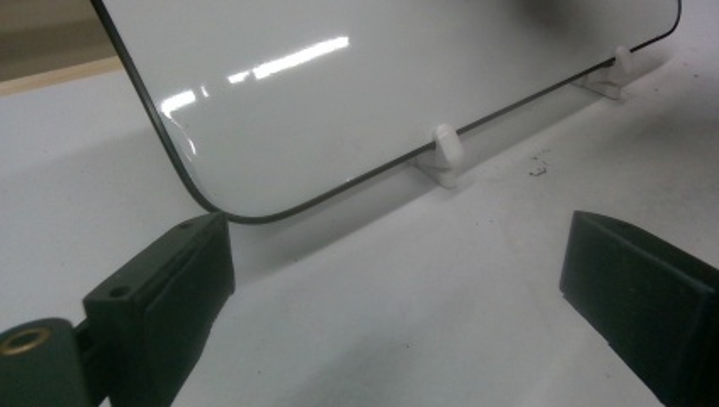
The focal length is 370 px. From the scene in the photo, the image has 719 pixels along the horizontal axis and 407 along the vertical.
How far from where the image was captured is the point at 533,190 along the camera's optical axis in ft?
0.661

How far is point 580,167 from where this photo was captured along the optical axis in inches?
8.43

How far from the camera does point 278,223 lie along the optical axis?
19.0cm

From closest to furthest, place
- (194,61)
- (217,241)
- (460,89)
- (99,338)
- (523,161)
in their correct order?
(99,338)
(217,241)
(194,61)
(460,89)
(523,161)

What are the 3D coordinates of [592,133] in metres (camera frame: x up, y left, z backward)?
(0.045, -0.153, -0.238)

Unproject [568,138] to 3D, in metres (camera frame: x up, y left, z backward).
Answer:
(0.041, -0.136, -0.234)

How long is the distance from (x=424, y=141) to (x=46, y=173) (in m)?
0.227

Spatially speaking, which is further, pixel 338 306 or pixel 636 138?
pixel 636 138

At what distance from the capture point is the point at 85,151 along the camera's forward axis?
23.6 centimetres

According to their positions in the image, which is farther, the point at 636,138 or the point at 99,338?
the point at 636,138

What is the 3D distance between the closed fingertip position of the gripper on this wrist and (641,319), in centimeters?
6.3

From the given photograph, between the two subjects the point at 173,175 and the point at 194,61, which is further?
the point at 173,175

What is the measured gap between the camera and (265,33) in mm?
155

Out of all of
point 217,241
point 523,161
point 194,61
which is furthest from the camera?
point 523,161

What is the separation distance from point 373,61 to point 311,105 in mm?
40

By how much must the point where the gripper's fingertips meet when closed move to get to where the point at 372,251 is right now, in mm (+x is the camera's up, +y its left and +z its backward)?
(-17, 4, -63)

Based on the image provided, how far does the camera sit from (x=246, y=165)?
15.1 centimetres

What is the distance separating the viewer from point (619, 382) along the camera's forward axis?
0.132m

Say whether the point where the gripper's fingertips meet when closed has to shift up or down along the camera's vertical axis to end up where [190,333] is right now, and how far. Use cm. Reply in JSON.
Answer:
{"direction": "down", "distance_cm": 2.0}

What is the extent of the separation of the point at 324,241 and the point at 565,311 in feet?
0.360

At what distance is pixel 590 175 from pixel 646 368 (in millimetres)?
167

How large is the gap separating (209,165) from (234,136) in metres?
0.015

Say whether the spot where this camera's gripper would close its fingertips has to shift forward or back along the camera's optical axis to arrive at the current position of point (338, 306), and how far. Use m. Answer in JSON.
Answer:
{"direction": "forward", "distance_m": 0.045}

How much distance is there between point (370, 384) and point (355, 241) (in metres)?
0.066

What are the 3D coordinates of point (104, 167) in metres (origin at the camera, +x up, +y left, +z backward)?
(0.022, 0.157, -0.226)

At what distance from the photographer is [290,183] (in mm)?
159

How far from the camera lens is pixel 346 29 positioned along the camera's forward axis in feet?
0.558
